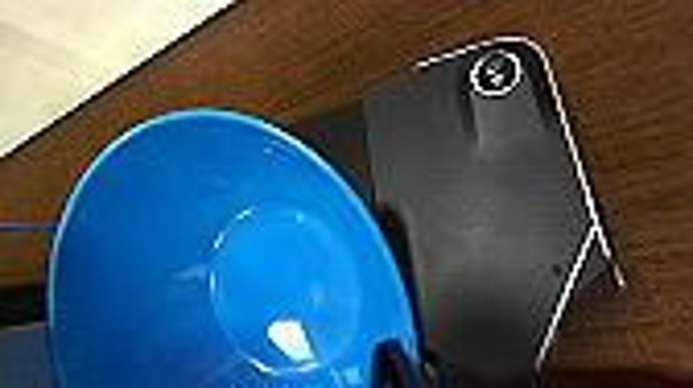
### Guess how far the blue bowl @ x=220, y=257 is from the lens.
20.5 cm

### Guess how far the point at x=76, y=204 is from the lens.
17.0 cm

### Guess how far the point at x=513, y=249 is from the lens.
39.2 cm

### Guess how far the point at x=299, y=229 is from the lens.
18.9 cm

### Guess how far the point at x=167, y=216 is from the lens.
18.8 cm

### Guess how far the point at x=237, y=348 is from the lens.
20.0 cm

